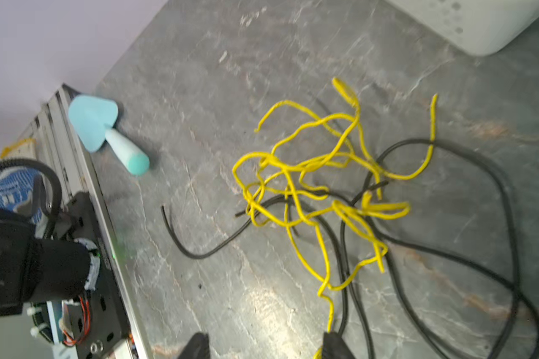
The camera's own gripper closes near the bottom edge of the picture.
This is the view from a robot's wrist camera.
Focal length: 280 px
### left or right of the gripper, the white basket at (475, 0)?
right

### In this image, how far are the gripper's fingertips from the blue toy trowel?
17 inches

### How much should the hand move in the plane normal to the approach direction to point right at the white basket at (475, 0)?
right 4 inches and up 4 inches

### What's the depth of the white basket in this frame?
5 inches

